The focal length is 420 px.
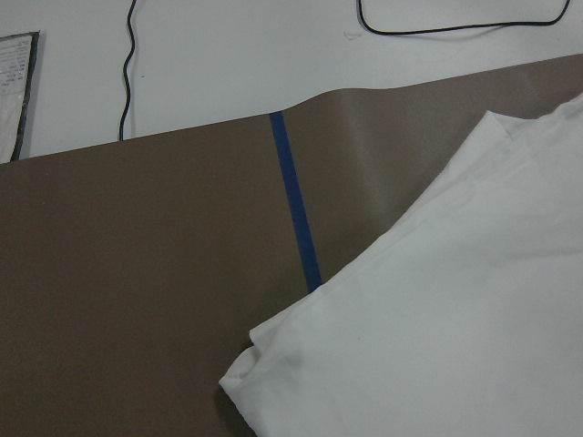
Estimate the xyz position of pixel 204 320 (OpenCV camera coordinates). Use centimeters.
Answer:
(-5.5, 6.3, 26.9)

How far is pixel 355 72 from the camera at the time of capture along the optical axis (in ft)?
1.596

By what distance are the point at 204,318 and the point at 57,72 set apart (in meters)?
0.408

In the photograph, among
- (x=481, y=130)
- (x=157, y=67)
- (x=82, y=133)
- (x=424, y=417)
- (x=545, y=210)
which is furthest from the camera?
(x=157, y=67)

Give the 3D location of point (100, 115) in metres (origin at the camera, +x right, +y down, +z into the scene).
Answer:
(-0.217, -0.120, 0.479)

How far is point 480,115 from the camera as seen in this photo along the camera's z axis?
12.71 inches

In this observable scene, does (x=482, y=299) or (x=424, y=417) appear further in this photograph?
(x=482, y=299)

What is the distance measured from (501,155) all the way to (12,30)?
23.51 inches

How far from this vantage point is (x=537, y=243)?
0.912 feet

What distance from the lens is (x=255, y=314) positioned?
268 millimetres

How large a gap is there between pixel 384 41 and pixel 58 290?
1.422 feet

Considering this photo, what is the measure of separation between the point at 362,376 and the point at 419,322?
0.159 ft

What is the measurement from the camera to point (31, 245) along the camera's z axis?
0.297 meters

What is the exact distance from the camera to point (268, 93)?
1.575 ft

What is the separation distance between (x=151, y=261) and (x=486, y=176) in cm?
24.1

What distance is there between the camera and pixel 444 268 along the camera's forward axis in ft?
0.899

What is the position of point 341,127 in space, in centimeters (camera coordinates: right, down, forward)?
(3.8, -7.2, 32.4)

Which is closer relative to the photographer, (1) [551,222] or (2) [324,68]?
(1) [551,222]

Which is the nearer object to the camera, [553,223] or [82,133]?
[553,223]

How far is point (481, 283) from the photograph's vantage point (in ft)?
0.883

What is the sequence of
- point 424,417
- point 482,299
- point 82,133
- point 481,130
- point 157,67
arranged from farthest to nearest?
point 157,67
point 82,133
point 481,130
point 482,299
point 424,417

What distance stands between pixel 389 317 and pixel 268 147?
0.151 meters

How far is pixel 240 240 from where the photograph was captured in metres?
0.290
